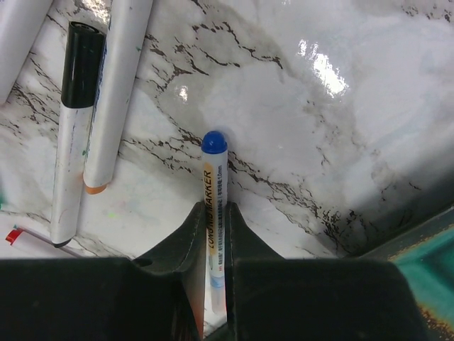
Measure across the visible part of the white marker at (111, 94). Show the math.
Actual size ≈ 1.2 cm
Edges: (98, 92), (129, 98)
Size in the image = sqrt((129 - 98)^2 + (98 - 92)^2) = 32 px
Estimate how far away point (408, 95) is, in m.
0.11
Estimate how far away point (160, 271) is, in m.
0.07
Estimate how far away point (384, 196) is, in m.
0.14
